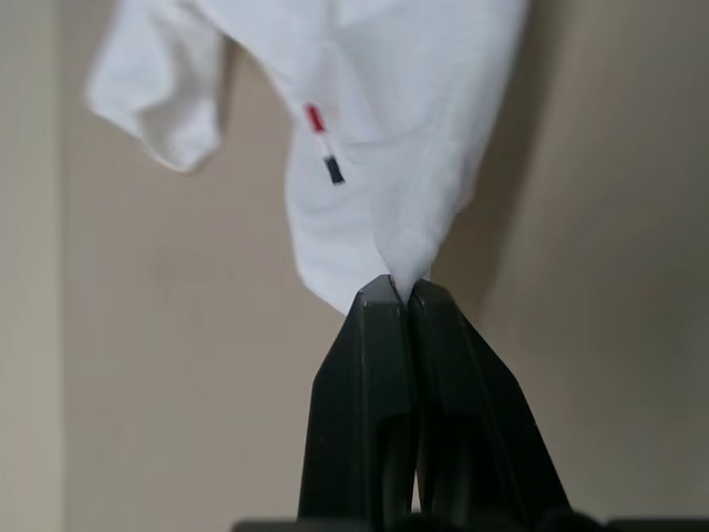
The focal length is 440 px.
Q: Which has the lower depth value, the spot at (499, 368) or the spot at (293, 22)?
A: The spot at (499, 368)
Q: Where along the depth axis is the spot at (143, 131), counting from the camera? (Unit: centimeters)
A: 26.1 cm
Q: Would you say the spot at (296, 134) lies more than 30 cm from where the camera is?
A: No
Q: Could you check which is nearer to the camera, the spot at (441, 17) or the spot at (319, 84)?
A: The spot at (441, 17)
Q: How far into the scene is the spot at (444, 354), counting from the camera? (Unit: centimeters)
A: 6.8 cm
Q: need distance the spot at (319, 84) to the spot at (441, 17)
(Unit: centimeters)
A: 5.4 cm
